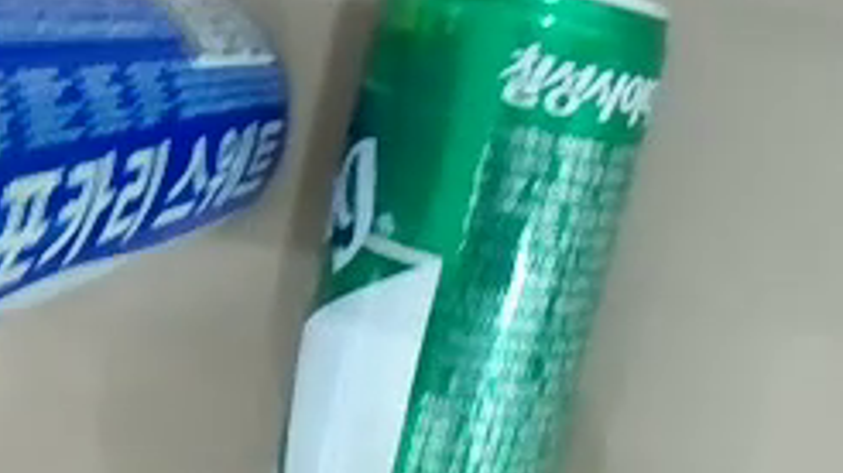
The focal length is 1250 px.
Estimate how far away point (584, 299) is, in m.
0.217
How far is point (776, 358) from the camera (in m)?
0.250
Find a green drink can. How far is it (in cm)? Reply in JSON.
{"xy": [508, 87], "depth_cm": 19.6}
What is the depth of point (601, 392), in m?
0.255
